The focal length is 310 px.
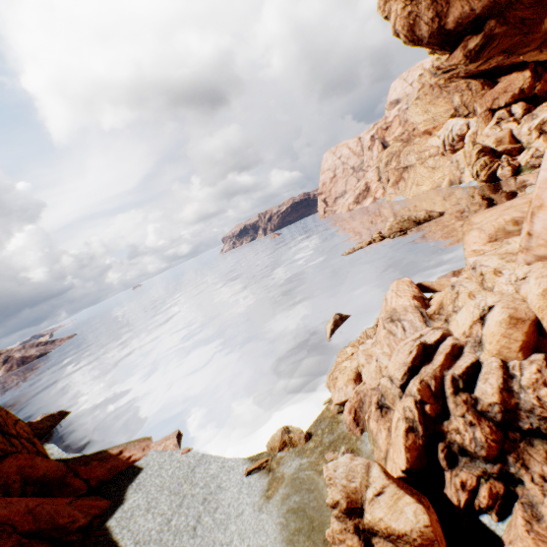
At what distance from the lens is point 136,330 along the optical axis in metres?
79.2

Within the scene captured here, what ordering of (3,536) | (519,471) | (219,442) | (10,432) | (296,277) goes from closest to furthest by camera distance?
(519,471)
(3,536)
(219,442)
(10,432)
(296,277)

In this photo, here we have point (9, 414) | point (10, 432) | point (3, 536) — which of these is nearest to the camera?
point (3, 536)

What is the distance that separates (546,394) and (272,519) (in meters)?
10.8

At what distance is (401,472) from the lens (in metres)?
11.0

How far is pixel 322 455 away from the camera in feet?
51.3

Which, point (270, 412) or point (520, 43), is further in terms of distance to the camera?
point (520, 43)

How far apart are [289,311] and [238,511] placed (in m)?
26.4

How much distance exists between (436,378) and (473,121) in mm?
75940

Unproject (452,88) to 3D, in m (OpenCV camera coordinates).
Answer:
(40.95, -42.81, 72.21)

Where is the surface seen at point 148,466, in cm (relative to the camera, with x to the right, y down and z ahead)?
(-818, 1247, 2069)

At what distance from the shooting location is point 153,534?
14.2 m

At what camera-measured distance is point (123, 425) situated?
2993 cm

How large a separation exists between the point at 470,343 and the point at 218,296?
63279 mm

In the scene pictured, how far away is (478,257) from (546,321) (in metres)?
3.57

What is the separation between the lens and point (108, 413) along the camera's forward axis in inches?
1352

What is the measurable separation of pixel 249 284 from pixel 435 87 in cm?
6770

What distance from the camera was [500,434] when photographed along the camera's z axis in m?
10.5

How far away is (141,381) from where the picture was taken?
130 feet

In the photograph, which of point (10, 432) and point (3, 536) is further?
point (10, 432)

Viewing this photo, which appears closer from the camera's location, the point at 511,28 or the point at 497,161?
the point at 511,28

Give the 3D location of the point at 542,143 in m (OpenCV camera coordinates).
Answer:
(44.88, -21.92, 53.53)

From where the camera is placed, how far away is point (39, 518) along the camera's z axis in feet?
48.5
